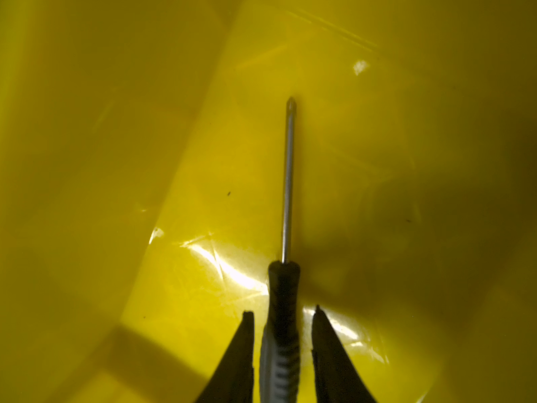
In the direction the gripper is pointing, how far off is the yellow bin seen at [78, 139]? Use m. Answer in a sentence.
The gripper's remaining advance to be level with the yellow bin seen at [78, 139] is 0.008 m.
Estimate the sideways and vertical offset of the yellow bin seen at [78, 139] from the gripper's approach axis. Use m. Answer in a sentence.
To line the gripper up with the yellow bin seen at [78, 139] in its own frame, it should move 0.066 m to the left and 0.072 m up.
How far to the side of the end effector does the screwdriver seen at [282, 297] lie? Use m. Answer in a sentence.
Seen from the wrist camera, the screwdriver seen at [282, 297] is offset from the fingertips by 0.003 m to the left.
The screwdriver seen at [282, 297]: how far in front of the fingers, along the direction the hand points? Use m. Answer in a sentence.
Projected onto the approach axis, the distance from the fingertips to the screwdriver seen at [282, 297] comes to 0.011 m.
